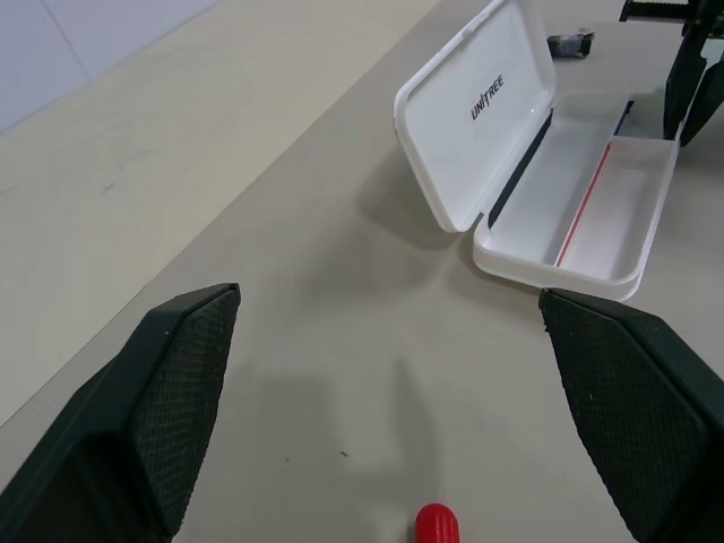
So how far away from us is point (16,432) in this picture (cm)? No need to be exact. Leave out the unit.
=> 24
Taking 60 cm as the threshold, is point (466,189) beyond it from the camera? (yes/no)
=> no
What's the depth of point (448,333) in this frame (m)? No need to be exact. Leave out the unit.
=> 0.23
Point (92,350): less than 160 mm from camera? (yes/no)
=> no
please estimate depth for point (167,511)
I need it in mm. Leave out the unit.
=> 65
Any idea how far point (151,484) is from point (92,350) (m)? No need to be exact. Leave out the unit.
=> 0.25
